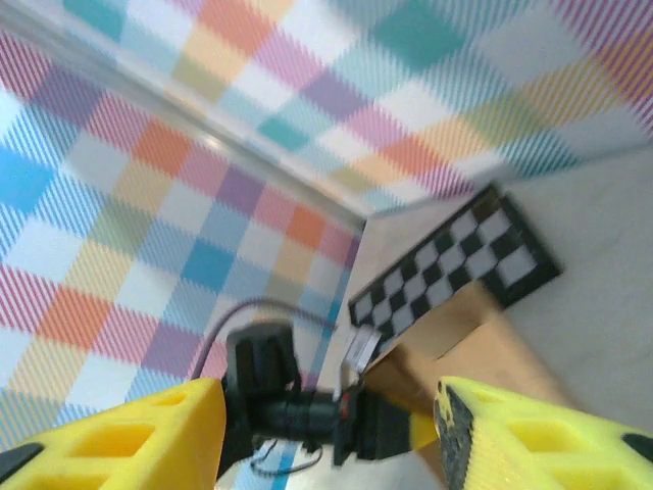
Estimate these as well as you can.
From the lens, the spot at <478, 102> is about 532mm away.
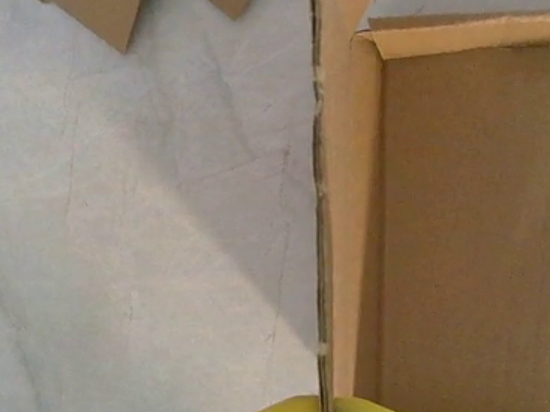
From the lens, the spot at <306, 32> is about 272mm away.
